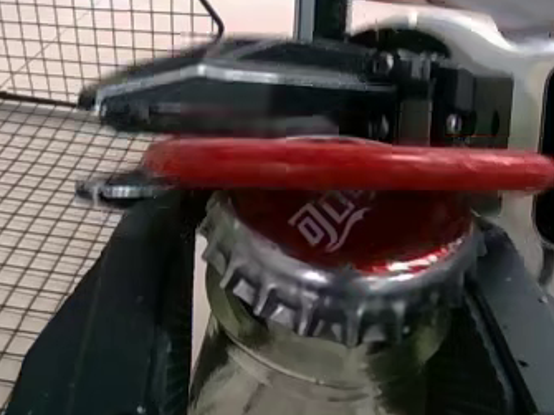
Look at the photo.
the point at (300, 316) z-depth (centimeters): 7
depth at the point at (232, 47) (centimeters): 10
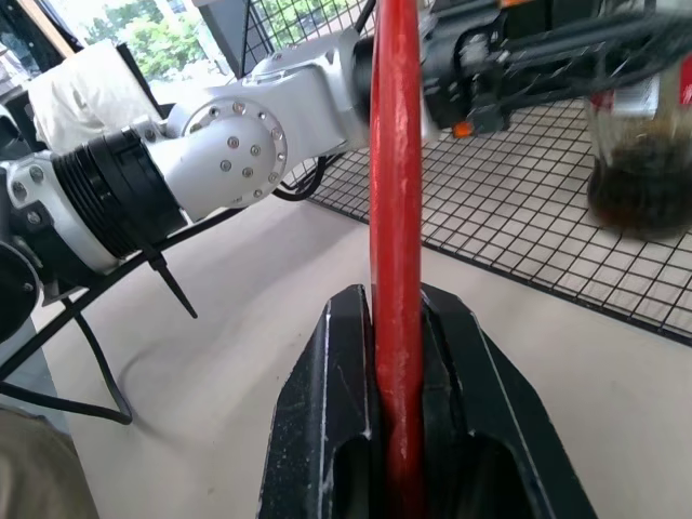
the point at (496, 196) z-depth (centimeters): 29
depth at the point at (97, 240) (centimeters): 19
